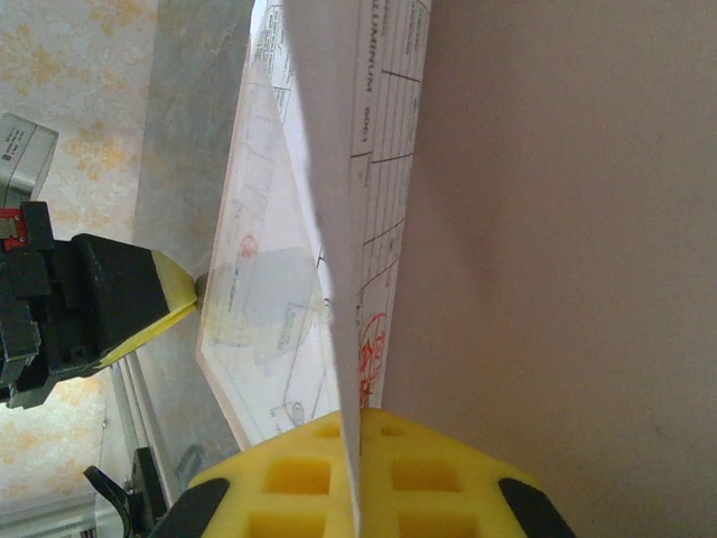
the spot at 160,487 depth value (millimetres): 317
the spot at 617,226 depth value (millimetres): 71
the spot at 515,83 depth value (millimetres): 88
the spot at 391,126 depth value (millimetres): 85
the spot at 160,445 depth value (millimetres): 327
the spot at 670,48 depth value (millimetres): 65
